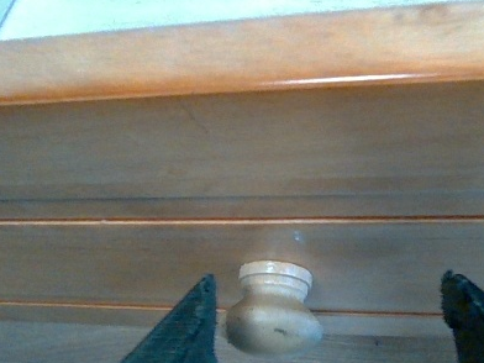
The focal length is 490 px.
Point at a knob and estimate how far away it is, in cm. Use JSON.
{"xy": [273, 309], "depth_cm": 11.1}
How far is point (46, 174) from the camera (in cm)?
8.9
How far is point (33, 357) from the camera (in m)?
0.479
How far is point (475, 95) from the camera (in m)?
0.064
